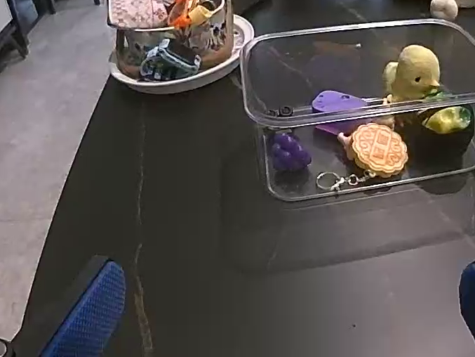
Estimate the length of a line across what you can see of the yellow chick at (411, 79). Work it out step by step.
Physical size ≈ 5.4 cm
Opposite edges: (410, 45), (413, 101)
Size in the image = √((413 - 410)² + (101 - 45)²) = 56 px
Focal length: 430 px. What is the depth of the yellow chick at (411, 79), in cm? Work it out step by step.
Depth = focal length · physical size / size in the image = 430 · 5.4 / 56 = 41.5 cm
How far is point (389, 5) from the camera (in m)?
0.698
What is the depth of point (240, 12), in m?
0.689
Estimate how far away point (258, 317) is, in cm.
30.0
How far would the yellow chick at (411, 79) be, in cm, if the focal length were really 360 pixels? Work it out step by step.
Depth = focal length · physical size / size in the image = 360 · 5.4 / 56 = 34.7 cm
